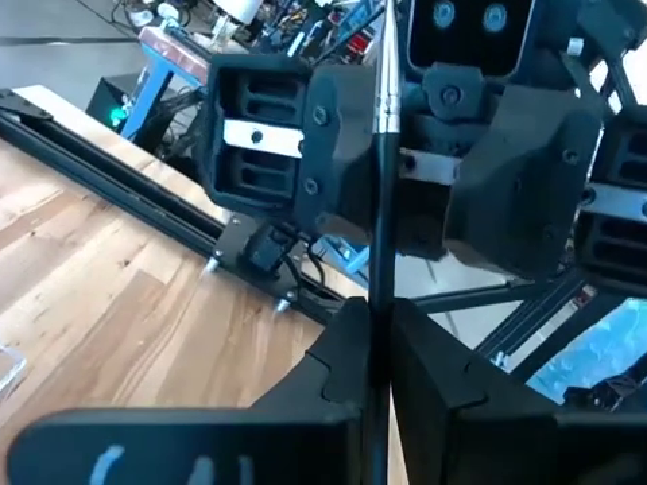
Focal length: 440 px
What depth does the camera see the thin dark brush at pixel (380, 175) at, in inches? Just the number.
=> 3.8
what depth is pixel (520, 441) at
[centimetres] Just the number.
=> 4.3
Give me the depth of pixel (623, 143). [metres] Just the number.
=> 0.145
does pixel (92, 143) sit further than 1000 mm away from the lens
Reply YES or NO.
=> NO.
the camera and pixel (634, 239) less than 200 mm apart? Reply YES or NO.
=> YES.
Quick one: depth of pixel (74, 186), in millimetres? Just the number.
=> 527
